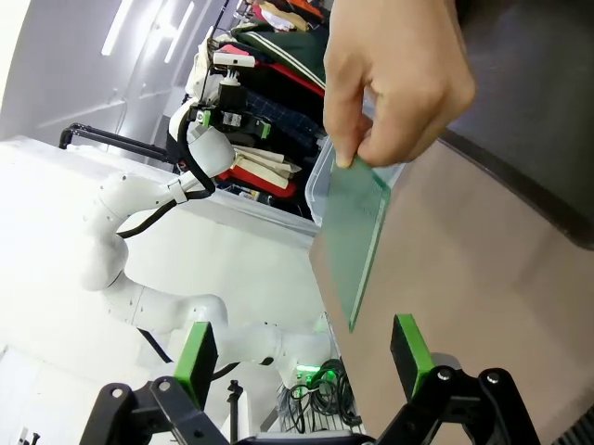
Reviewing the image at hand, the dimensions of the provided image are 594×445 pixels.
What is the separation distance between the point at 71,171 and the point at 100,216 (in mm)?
1265

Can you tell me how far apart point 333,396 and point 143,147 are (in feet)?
6.004

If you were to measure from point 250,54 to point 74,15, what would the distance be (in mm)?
1474

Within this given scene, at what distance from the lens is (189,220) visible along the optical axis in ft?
5.851

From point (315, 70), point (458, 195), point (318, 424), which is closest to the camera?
point (458, 195)

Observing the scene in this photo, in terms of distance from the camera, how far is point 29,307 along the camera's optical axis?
6.255 feet

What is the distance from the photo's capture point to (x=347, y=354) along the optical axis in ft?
1.894

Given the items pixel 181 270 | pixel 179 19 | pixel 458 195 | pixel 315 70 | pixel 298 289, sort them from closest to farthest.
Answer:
pixel 458 195
pixel 315 70
pixel 181 270
pixel 298 289
pixel 179 19

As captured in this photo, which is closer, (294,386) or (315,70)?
(294,386)

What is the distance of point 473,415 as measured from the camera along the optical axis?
10.1cm

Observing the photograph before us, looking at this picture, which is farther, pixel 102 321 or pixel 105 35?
pixel 105 35

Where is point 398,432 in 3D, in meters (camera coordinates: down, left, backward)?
(0.064, -0.032, -0.089)

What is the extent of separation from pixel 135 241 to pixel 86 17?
1793 millimetres

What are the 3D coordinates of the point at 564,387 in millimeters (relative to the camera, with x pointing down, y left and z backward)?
(143, -242, -207)

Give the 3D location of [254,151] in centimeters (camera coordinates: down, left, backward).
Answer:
(-43.8, 23.8, -181.7)

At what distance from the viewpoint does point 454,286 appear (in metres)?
0.400

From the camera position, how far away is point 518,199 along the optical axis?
336 mm

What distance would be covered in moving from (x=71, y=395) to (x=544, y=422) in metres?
3.122

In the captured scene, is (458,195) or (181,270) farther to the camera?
(181,270)

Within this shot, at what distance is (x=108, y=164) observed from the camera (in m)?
1.792

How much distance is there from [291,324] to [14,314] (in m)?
2.236

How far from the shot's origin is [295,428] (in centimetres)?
86.4

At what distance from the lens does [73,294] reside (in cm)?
190.6
